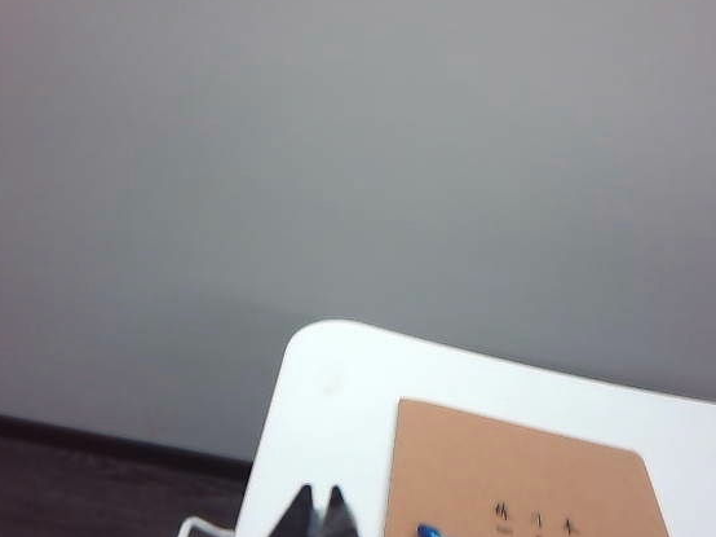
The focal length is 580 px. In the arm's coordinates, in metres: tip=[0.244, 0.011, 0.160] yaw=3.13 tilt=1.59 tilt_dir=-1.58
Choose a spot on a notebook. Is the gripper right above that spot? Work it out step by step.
Notebook: at (552, 507)
Going straight down, the gripper lands: below the image
Error right in the image ≈ 0.149 m
Error up in the image ≈ 0.194 m
Image right, in the arm's axes = (cos(yaw), sin(yaw)) = (cos(3.13), sin(3.13)) = (-1.000, 0.012)
Image up, in the arm's axes = (-sin(yaw), cos(yaw)) = (-0.012, -1.000)
Move = error right · image right + error up · image up = 0.149 · (-1.000, 0.012) + 0.194 · (-0.012, -1.000) = (-0.151, -0.192) m
Target = tip + move = (0.244, 0.011) + (-0.151, -0.192) = (0.093, -0.181) m
Distance to move = √((-0.151)² + (-0.192)²) = 0.244 m
Lined up (within 0.02 m)? 0.244 ≥ 0.02, so no
